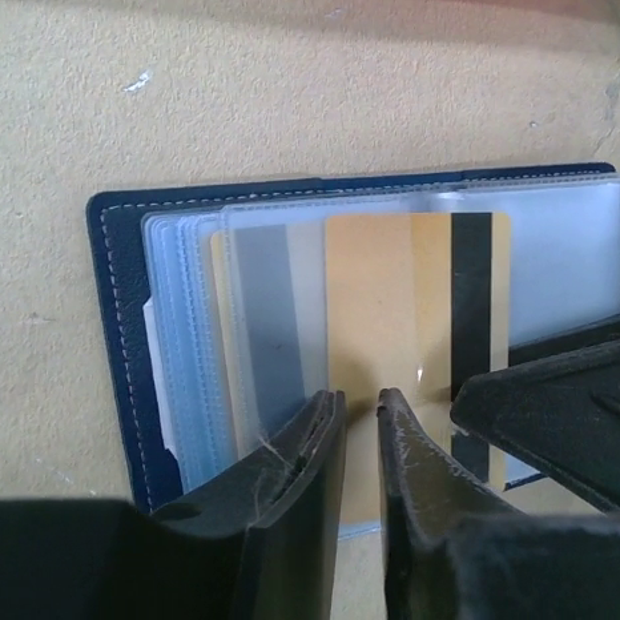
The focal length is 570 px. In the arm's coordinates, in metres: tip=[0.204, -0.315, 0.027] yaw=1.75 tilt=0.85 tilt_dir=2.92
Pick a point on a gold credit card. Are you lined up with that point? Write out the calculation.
Gold credit card: at (389, 288)
Spot straight below the gripper: (335, 388)
Gap right in the image ≈ 0.008 m
Gap up in the image ≈ 0.030 m
Image right, in the arm's axes = (cos(yaw), sin(yaw)) = (cos(1.75), sin(1.75)) = (-0.178, 0.984)
Image up, in the arm's axes = (-sin(yaw), cos(yaw)) = (-0.984, -0.178)
Move = gap right * image right + gap up * image up = 0.008 * (-0.178, 0.984) + 0.030 * (-0.984, -0.178) = (-0.031, 0.003) m
Goal = tip + move = (0.204, -0.315) + (-0.031, 0.003) = (0.173, -0.312) m
Length of the move = sqrt((-0.031)^2 + 0.003^2) = 0.031 m
Lined up (within 0.02 m)? 0.031 >= 0.02, so no
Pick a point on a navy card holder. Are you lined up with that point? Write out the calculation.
Navy card holder: at (116, 327)
Spot straight below the gripper: (335, 388)
Gap right in the image ≈ -0.057 m
Gap up in the image ≈ 0.021 m
Image right, in the arm's axes = (cos(yaw), sin(yaw)) = (cos(1.75), sin(1.75)) = (-0.178, 0.984)
Image up, in the arm's axes = (-sin(yaw), cos(yaw)) = (-0.984, -0.178)
Move = gap right * image right + gap up * image up = -0.057 * (-0.178, 0.984) + 0.021 * (-0.984, -0.178) = (-0.011, -0.060) m
Goal = tip + move = (0.204, -0.315) + (-0.011, -0.060) = (0.193, -0.375) m
Length of the move = sqrt((-0.011)^2 + (-0.060)^2) = 0.061 m
Lined up (within 0.02 m)? 0.061 >= 0.02, so no
